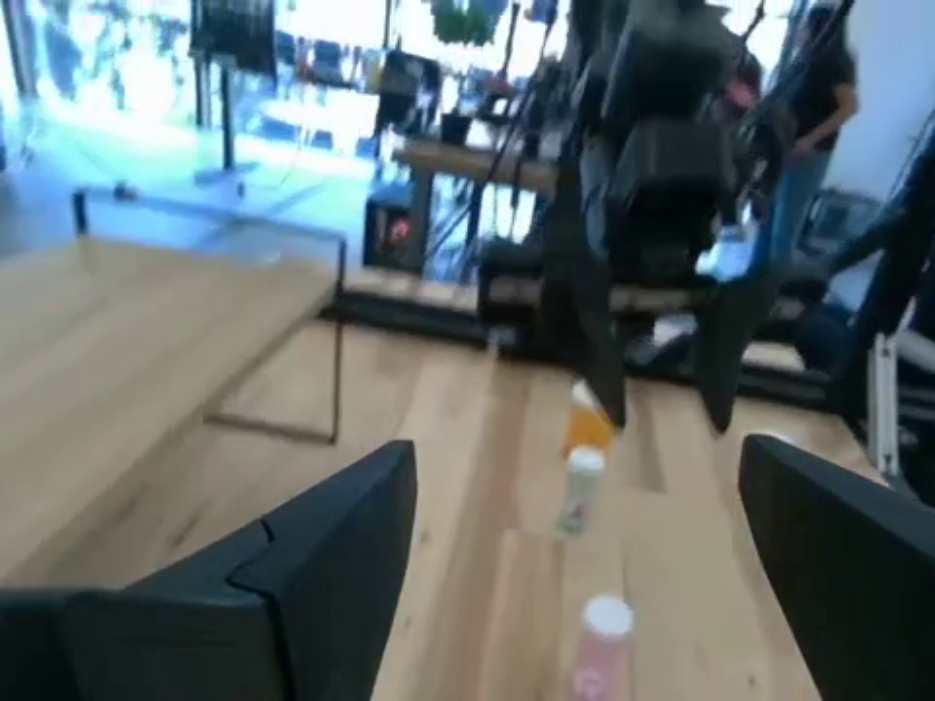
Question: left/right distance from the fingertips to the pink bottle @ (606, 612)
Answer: The lateral move that lines the hand up with the pink bottle @ (606, 612) is 3.5cm right.

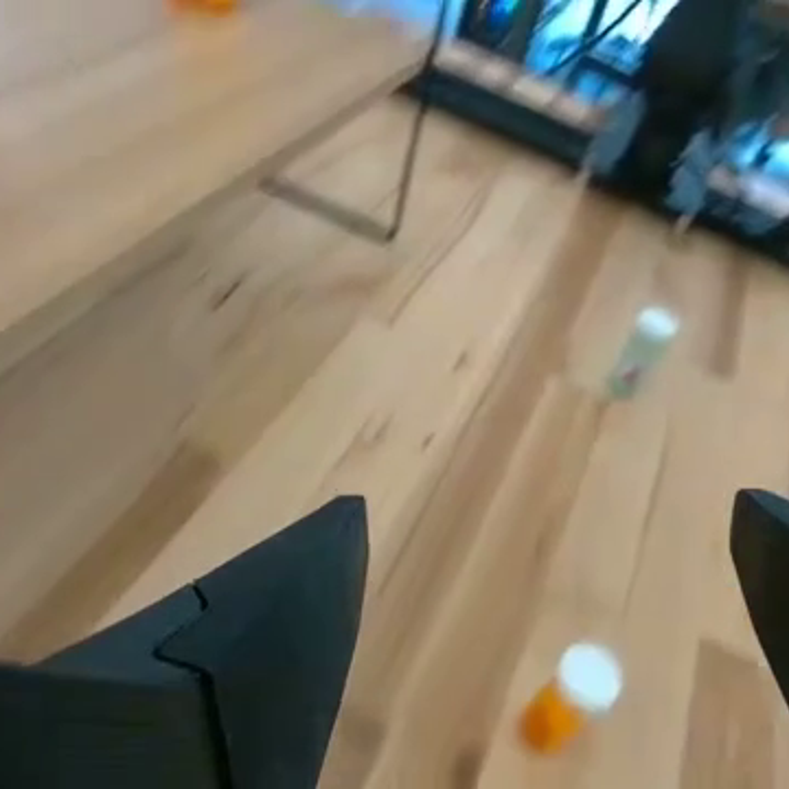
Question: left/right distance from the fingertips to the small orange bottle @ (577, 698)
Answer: The lateral move that lines the hand up with the small orange bottle @ (577, 698) is 2.5cm right.

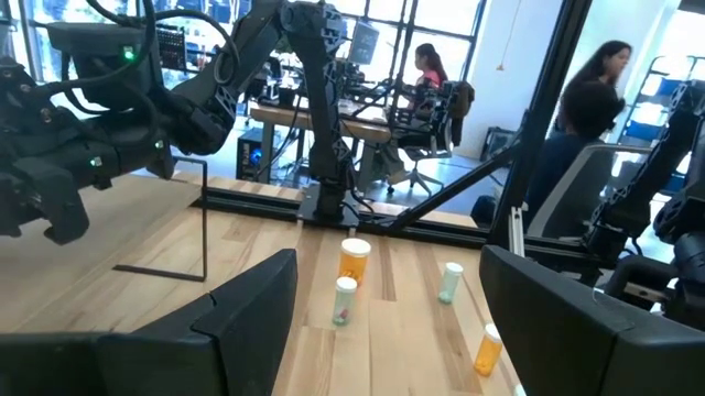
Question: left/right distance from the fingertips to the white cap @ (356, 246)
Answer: The lateral move that lines the hand up with the white cap @ (356, 246) is 1.1cm left.

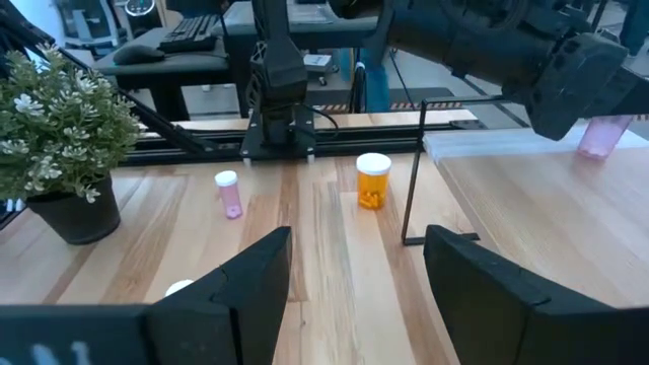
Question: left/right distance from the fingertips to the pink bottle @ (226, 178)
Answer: The lateral move that lines the hand up with the pink bottle @ (226, 178) is 14.1cm left.

